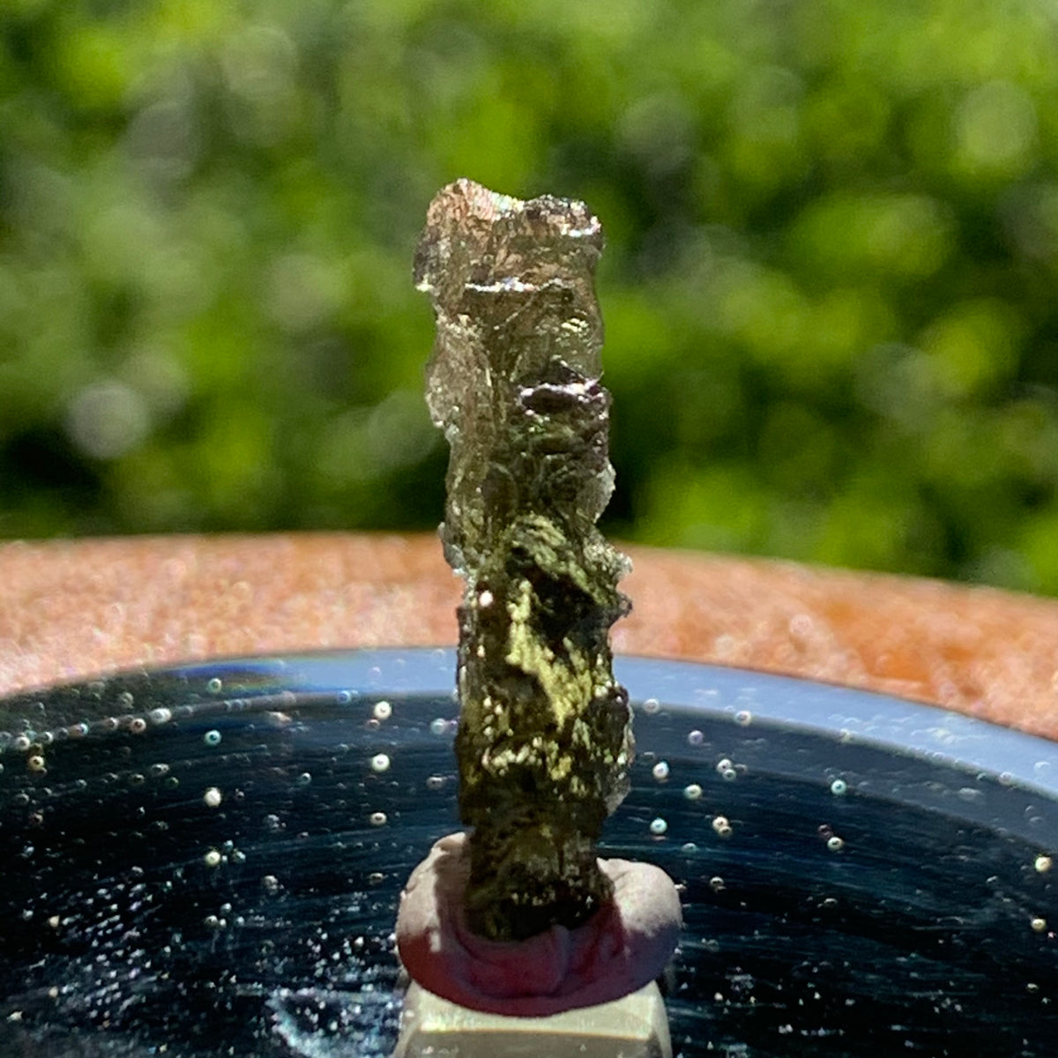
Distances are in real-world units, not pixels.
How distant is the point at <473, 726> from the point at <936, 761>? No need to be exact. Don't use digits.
one inch
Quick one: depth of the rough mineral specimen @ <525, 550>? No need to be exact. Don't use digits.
three inches
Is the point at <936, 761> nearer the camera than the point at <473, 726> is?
no
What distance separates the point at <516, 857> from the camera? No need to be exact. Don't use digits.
three inches
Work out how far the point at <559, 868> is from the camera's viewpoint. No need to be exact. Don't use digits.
three inches
